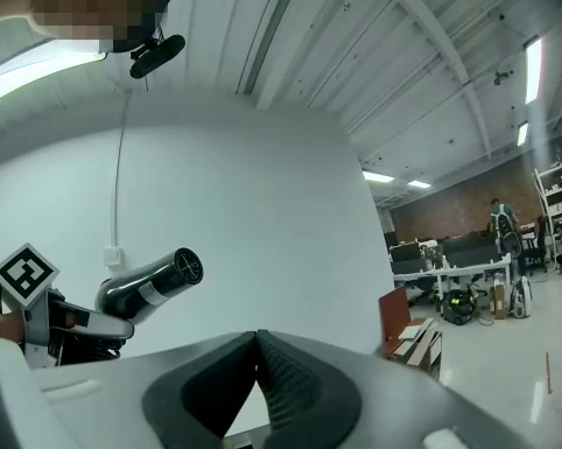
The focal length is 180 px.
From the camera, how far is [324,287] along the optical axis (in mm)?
1101

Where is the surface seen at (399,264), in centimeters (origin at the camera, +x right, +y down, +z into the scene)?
(240.7, 74.6, 322.5)

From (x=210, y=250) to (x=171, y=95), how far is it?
124.1 centimetres

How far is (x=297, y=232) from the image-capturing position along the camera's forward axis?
1130 millimetres

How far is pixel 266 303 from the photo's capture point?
904 millimetres

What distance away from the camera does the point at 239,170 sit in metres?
1.083

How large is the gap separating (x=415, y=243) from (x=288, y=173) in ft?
10.297

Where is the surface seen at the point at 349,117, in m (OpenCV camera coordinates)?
(0.826, -1.273, 1.922)

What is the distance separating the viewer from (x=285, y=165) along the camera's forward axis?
1.259 m

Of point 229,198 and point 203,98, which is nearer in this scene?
point 229,198

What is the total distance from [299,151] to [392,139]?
1753 mm

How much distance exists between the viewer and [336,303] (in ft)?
3.635

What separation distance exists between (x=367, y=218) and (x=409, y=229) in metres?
5.042

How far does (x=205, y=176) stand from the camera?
0.971m

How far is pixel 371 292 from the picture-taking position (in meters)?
1.287

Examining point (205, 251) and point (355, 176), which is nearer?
point (205, 251)

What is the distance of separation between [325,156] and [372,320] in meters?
1.397

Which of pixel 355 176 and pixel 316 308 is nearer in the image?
pixel 316 308

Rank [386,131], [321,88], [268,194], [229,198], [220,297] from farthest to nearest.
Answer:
[386,131] → [321,88] → [268,194] → [229,198] → [220,297]

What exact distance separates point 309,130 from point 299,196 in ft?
2.435

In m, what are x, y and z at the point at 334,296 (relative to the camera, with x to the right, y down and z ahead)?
(0.365, 0.478, 1.114)

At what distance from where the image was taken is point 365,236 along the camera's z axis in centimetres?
142.4

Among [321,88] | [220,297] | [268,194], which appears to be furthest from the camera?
[321,88]
